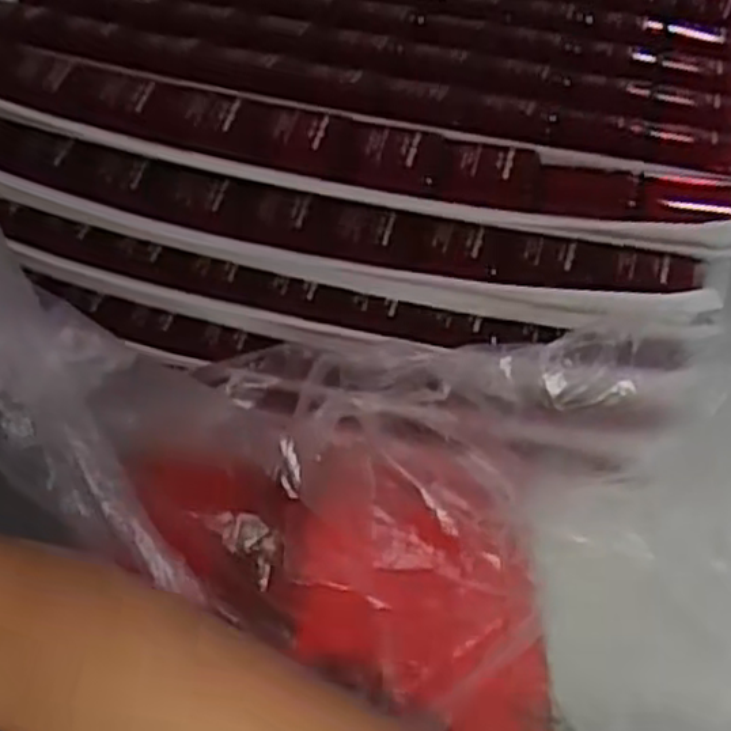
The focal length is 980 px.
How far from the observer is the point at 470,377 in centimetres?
41.3

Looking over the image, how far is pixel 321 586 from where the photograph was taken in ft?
1.370

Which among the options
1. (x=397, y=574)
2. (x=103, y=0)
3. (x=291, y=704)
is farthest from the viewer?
(x=103, y=0)

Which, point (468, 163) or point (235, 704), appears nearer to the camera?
point (235, 704)

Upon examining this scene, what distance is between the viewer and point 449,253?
1.418 ft

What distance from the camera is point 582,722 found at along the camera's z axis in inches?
17.38

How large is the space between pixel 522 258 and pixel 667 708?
0.716 feet

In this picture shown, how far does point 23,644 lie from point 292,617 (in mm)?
135

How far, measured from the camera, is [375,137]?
0.423 meters

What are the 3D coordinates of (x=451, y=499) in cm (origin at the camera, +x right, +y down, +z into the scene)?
(4.0, 6.2, 45.3)

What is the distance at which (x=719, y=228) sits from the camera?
0.377 metres

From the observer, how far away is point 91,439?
428mm

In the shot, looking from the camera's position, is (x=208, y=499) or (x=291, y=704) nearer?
(x=291, y=704)

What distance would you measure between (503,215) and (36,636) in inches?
9.24

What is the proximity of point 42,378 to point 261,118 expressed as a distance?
149 mm

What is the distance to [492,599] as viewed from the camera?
1.454ft

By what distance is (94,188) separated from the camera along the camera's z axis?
18.65 inches

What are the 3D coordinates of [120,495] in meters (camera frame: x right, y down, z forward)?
(-0.104, 0.055, 0.424)

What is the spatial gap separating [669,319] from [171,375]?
0.217 metres

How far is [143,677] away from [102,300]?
0.257 meters

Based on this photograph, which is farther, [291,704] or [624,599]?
[624,599]

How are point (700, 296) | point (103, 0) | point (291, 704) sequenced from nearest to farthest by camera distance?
point (291, 704), point (700, 296), point (103, 0)

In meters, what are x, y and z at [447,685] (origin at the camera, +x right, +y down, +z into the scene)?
(0.038, 0.146, 0.441)
